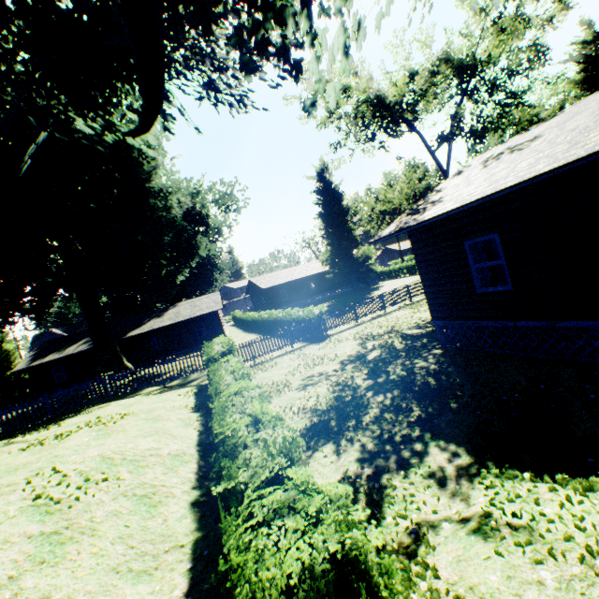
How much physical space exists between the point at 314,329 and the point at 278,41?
15481mm

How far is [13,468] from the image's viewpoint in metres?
6.94

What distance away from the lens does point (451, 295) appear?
991cm

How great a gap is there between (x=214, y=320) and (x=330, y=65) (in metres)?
31.4

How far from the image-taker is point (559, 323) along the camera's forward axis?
725 cm

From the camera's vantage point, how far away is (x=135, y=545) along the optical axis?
5027mm

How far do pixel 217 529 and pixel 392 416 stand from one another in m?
4.44

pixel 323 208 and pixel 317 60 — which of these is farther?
pixel 323 208

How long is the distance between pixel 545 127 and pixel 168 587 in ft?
47.5

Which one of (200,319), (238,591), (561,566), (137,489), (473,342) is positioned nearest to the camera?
(238,591)

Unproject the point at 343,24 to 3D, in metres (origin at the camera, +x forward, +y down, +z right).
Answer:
(6.98, -6.40, 1.01)

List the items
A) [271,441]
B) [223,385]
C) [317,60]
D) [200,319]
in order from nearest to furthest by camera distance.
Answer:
[271,441] < [317,60] < [223,385] < [200,319]

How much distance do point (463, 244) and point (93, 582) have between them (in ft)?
35.5

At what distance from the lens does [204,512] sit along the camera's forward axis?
19.1 feet

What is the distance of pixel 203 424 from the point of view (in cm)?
988

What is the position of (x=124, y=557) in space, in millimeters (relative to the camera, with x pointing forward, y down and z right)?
(4750, 4089, -2783)

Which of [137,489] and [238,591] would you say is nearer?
[238,591]

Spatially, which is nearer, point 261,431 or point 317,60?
point 261,431

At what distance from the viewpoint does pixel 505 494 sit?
4.16 m

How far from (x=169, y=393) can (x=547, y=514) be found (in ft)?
47.5

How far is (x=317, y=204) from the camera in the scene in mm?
45406

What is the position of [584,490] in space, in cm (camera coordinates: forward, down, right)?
(336, 215, 319)

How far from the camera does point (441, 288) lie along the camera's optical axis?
10.2m
